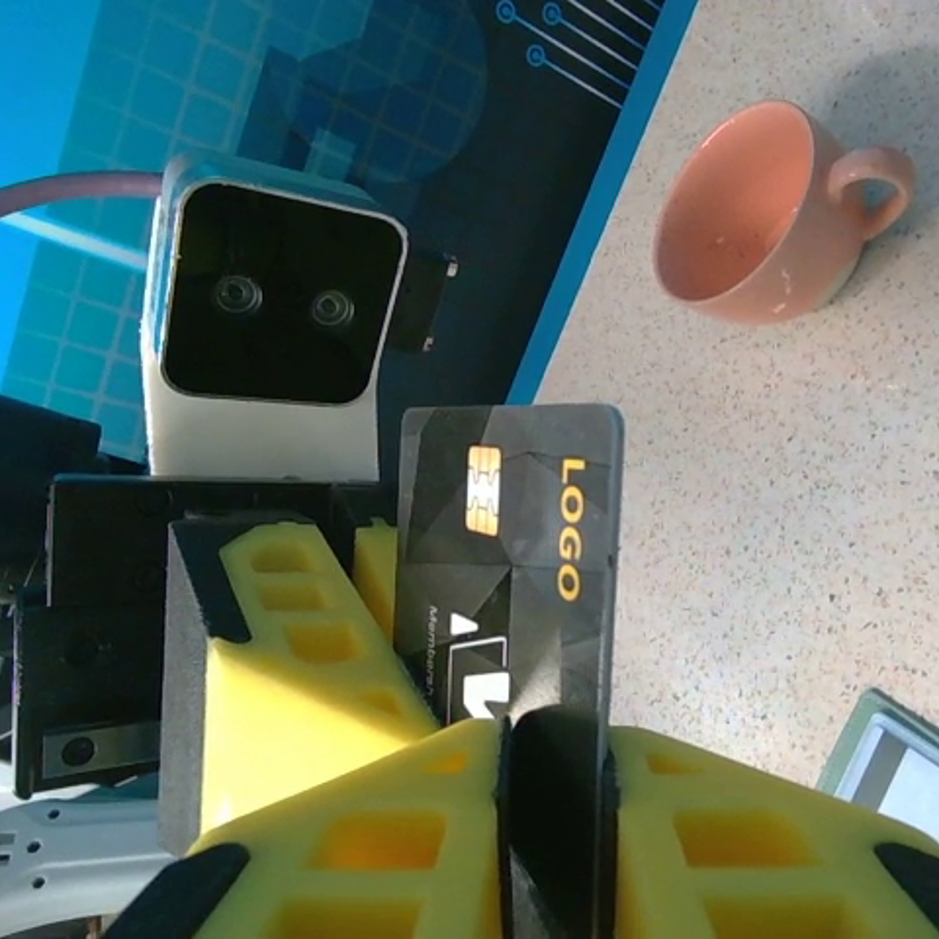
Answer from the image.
Q: Estimate the distance from the camera to the dark credit card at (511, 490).
A: 9.3 centimeters
Q: In end-effector terms, how much left/right and up/down until the tool tip points at the dark credit card?
A: left 0.6 centimeters, up 3.0 centimeters
